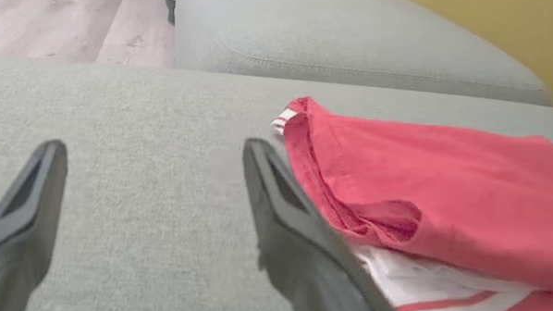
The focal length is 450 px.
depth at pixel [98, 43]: 146 centimeters
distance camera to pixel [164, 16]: 188 centimeters
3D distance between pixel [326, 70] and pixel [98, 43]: 106 centimeters
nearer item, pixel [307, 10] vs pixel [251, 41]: Pixel [251, 41]
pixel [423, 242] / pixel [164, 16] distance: 185 centimeters
